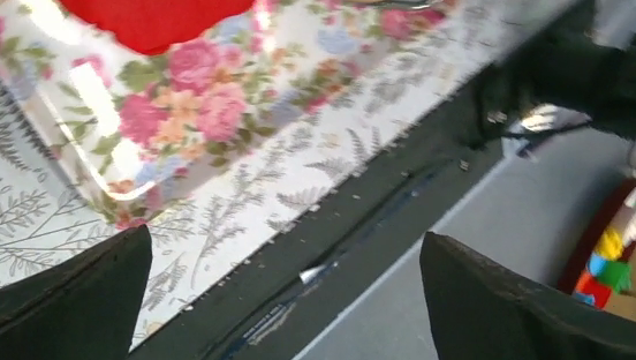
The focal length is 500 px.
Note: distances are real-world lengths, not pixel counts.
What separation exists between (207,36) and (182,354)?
212 millimetres

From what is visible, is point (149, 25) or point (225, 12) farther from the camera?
point (225, 12)

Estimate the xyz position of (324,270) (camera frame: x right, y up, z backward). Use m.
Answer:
(0.005, -0.073, -0.399)

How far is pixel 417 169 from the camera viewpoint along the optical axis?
0.44m

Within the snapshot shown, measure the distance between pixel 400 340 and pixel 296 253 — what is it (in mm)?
214

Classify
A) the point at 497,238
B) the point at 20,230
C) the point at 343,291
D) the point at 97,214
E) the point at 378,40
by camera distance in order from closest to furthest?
the point at 20,230 < the point at 97,214 < the point at 378,40 < the point at 343,291 < the point at 497,238

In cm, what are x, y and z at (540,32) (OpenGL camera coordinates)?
(21.6, 14.2, -49.0)

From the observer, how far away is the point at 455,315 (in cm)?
12.0

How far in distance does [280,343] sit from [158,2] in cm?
27.2

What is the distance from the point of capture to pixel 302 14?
11.69 inches

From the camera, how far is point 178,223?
0.30 metres

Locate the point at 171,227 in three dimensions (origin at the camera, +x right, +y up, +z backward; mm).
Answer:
(-89, -29, -294)

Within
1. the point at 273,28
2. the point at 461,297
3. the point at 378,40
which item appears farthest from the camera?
the point at 378,40

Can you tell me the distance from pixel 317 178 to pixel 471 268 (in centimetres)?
25.2

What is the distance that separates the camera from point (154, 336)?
1.027 feet

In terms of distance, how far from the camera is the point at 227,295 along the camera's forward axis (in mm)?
343

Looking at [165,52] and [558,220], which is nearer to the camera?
[165,52]

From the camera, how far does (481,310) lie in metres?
0.10

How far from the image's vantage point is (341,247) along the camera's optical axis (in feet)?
1.33

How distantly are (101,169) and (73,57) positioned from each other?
5.8 centimetres

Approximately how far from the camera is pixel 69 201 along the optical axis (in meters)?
0.25

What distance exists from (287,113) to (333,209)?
4.05 inches

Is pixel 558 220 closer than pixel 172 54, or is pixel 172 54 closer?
pixel 172 54
